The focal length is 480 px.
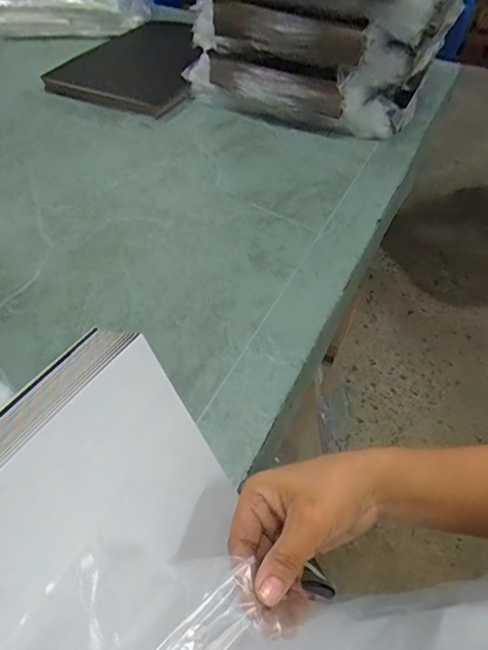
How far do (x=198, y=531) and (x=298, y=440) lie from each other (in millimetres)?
829

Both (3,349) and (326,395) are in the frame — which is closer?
(3,349)

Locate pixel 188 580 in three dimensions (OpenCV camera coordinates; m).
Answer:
(-0.035, 0.161, 0.291)

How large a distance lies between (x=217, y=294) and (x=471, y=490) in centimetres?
34.2

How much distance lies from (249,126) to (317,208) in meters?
0.277

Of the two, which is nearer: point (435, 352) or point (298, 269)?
point (298, 269)

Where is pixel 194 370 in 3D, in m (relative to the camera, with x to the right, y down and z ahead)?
(-0.050, 0.047, 0.485)

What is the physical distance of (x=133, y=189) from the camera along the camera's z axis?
718 millimetres

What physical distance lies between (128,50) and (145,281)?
2.730ft

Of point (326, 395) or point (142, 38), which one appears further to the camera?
point (142, 38)

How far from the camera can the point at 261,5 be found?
30.17 inches

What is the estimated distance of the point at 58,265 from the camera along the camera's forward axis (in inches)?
23.58

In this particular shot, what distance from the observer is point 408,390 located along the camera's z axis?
1550 millimetres

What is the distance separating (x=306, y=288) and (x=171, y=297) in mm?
160

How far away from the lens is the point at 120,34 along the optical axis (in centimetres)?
114.7

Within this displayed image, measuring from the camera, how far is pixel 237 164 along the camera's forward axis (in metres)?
0.766

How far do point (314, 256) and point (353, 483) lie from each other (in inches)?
15.12

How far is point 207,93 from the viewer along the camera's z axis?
36.00 inches

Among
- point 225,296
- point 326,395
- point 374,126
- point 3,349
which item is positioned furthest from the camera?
point 326,395

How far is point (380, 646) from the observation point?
0.330 meters

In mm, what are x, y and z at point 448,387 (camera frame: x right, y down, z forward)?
(677, 210, 1584)

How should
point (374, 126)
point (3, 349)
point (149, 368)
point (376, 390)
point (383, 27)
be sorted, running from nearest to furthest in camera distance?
1. point (149, 368)
2. point (3, 349)
3. point (383, 27)
4. point (374, 126)
5. point (376, 390)

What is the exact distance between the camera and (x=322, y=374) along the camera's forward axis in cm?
93.8
